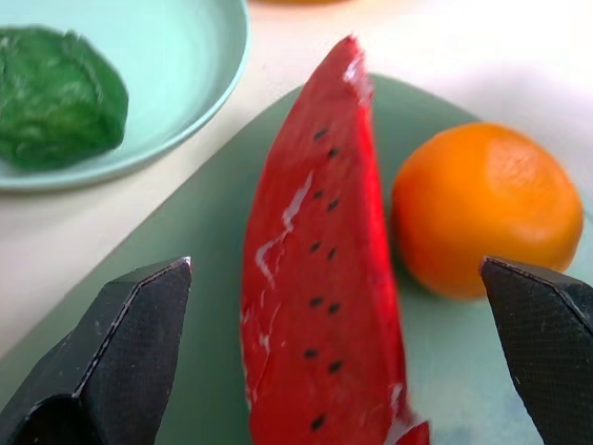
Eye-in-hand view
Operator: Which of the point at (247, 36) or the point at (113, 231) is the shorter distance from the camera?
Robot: point at (113, 231)
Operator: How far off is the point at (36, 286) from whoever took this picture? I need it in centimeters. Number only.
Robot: 16.5
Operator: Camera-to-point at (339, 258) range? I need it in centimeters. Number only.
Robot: 11.2
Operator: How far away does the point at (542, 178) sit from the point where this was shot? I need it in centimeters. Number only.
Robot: 15.6
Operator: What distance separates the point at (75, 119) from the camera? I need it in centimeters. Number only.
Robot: 16.6
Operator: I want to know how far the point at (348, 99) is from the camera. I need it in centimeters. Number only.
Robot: 13.2
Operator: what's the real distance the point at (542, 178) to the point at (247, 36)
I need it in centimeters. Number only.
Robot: 15.5
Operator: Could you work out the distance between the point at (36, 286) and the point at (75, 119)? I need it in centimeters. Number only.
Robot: 6.9
